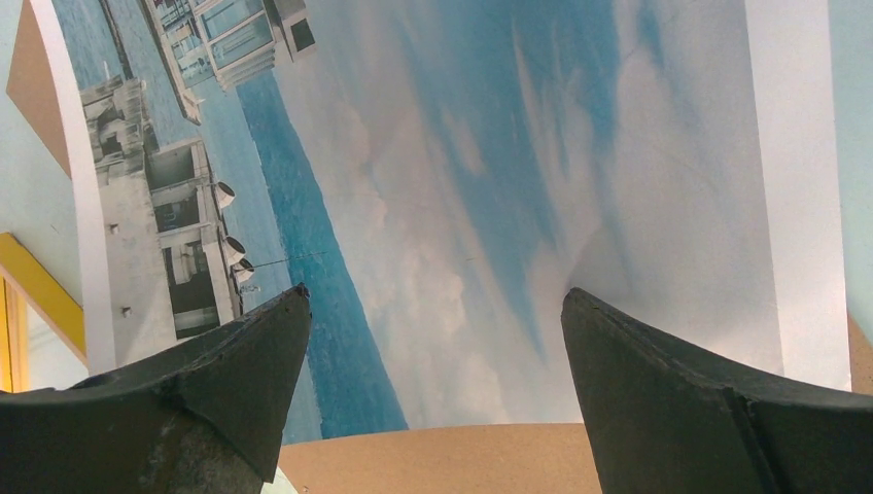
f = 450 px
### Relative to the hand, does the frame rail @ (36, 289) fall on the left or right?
Left.

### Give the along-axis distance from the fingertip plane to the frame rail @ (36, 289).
Around 12 cm.

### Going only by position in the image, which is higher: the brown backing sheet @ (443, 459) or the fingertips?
The fingertips.

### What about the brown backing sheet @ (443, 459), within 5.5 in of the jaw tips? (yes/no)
Yes.

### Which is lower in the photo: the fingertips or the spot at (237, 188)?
The fingertips.

